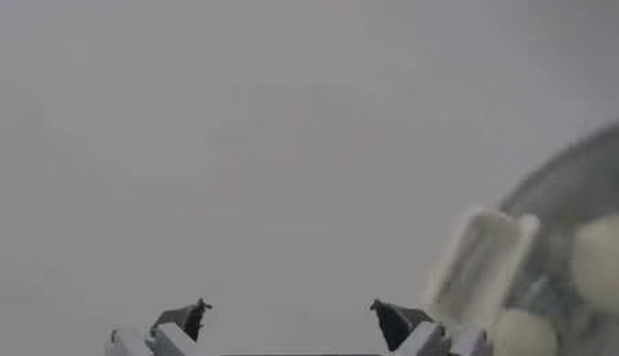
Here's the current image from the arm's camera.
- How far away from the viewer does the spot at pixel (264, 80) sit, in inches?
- The camera is 24.5 inches from the spot at pixel (264, 80).
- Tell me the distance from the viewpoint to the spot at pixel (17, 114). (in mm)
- The depth is 544 millimetres.
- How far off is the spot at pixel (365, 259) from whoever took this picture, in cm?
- Approximately 61.8 centimetres.
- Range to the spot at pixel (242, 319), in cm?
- Close to 57.0 centimetres.
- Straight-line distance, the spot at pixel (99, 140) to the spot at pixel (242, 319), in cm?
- My estimate is 29.5 centimetres.
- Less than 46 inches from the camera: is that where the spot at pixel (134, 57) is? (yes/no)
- yes
